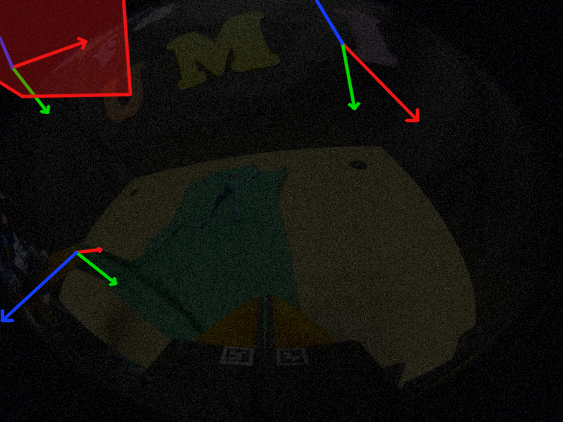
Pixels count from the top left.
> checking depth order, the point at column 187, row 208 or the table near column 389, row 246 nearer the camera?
The table near column 389, row 246.
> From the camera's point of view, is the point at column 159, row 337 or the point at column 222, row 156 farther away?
The point at column 222, row 156.
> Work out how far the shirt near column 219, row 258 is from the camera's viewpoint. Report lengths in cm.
About 31.2 centimetres.
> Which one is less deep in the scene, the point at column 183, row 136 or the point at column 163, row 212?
The point at column 163, row 212.
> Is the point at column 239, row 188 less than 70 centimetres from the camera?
Yes.
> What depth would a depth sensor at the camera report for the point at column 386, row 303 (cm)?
About 20.7 centimetres.
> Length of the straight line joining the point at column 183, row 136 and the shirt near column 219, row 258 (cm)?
About 54.3 centimetres.
